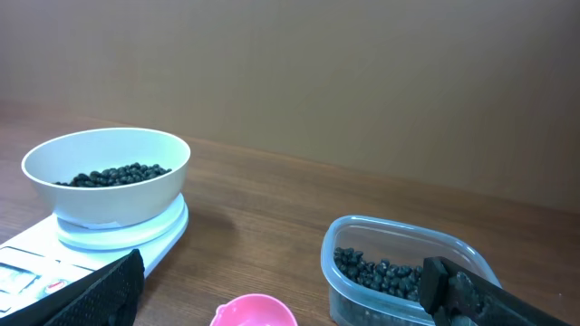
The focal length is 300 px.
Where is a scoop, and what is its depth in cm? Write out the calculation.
Position in the image: (256, 311)
Endpoints: (217, 309), (289, 309)
Apparent size = 289 - 217 = 72 px
True size: about 6.2 cm
Depth = focal length * true size / apparent size = 300 * 6.2 / 72 = 25.8 cm
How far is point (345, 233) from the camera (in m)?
0.33
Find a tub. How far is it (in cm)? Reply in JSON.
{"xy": [363, 230], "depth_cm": 33.1}
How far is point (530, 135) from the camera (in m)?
0.52
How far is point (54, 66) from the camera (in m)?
0.69
